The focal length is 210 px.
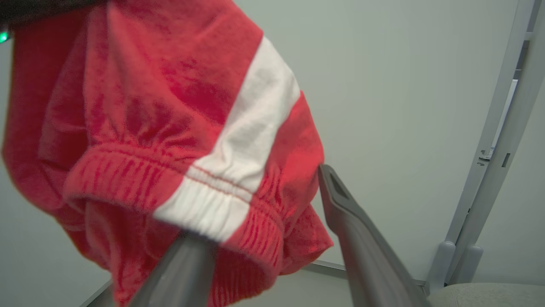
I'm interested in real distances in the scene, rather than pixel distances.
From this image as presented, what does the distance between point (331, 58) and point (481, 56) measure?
31.3cm

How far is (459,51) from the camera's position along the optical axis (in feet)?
1.408

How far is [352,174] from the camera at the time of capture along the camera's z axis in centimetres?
57.4

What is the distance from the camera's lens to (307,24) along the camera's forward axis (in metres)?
0.487

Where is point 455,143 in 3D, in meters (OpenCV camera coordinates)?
(0.436, -0.022, 0.484)

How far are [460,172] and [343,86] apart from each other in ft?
1.163

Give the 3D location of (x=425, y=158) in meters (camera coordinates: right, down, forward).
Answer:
(0.382, 0.015, 0.511)

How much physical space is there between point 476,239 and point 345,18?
2.154ft

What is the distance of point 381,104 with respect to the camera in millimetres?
503

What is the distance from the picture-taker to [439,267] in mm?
567

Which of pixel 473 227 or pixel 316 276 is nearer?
pixel 473 227

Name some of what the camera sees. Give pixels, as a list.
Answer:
- ribbed hem [127,177]

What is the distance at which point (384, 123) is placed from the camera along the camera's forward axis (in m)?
0.514

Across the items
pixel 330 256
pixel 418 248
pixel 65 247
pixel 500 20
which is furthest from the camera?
pixel 330 256

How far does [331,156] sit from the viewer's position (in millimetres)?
575

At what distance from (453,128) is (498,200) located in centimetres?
22.2

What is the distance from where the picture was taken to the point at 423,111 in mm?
483

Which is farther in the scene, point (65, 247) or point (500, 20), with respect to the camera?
point (65, 247)
